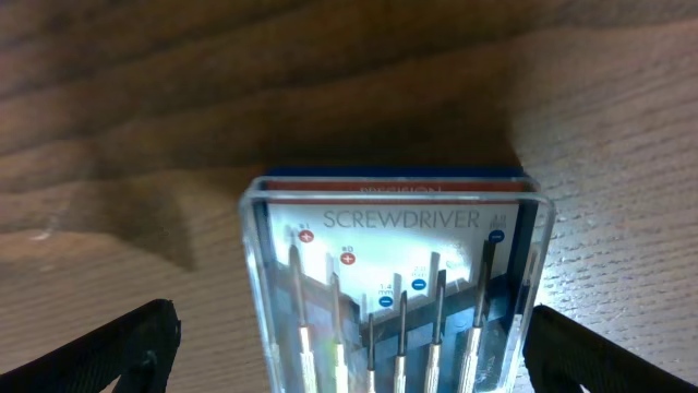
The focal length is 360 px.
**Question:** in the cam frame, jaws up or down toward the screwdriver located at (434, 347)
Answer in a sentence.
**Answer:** To aim directly at the screwdriver located at (434, 347), the end effector must shift, in its own camera frame, down.

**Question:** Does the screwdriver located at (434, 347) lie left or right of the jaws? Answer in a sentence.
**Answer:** Relative to the end effector, the screwdriver located at (434, 347) falls on the right.

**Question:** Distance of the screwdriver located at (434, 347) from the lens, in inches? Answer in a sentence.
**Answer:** The screwdriver located at (434, 347) appears at a camera distance of 4.2 in.

